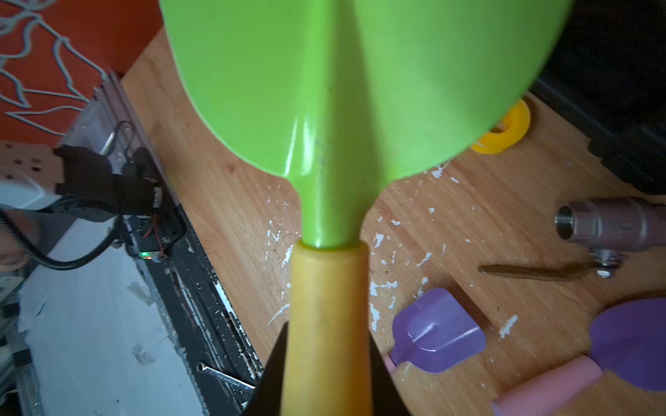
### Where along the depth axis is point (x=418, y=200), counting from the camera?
about 29 centimeters

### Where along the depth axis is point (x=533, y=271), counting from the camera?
about 24 centimeters

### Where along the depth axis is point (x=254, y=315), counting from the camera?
about 35 centimeters

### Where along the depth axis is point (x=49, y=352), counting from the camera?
about 50 centimeters

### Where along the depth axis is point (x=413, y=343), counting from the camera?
about 28 centimeters

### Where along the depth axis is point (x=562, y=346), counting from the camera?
about 24 centimeters

